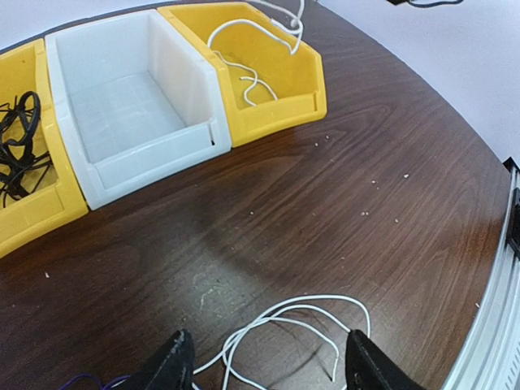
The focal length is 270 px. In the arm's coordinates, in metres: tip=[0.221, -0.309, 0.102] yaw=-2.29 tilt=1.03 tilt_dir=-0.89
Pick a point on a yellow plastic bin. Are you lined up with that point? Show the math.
Yellow plastic bin: pixel (295, 76)
Going straight down, the gripper lands at: (234, 352)
Offset right in the image ≈ 0.039 m
Offset up in the image ≈ 0.260 m
Image right, in the arm's axes = (cos(yaw), sin(yaw)) = (cos(-2.29), sin(-2.29)) = (-0.659, -0.752)
Image up, in the arm's axes = (-sin(yaw), cos(yaw)) = (0.752, -0.659)
Move = offset right * image right + offset up * image up = 0.039 * (-0.659, -0.752) + 0.260 * (0.752, -0.659) = (0.170, -0.201) m
Goal = tip + move = (0.221, -0.309) + (0.170, -0.201) = (0.391, -0.510) m
Length of the move = sqrt(0.170^2 + (-0.201)^2) = 0.263 m
Lined up (within 0.02 m)? 0.263 >= 0.02, so no
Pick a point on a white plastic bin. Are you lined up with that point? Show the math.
White plastic bin: pixel (138, 97)
Going straight down, the gripper lands at: (234, 352)
Offset right in the image ≈ -0.123 m
Offset up in the image ≈ 0.227 m
Image right, in the arm's axes = (cos(yaw), sin(yaw)) = (cos(-2.29), sin(-2.29)) = (-0.659, -0.752)
Image up, in the arm's axes = (-sin(yaw), cos(yaw)) = (0.752, -0.659)
Move = offset right * image right + offset up * image up = -0.123 * (-0.659, -0.752) + 0.227 * (0.752, -0.659) = (0.252, -0.057) m
Goal = tip + move = (0.221, -0.309) + (0.252, -0.057) = (0.473, -0.366) m
Length of the move = sqrt(0.252^2 + (-0.057)^2) = 0.258 m
Lined up (within 0.02 m)? 0.258 >= 0.02, so no
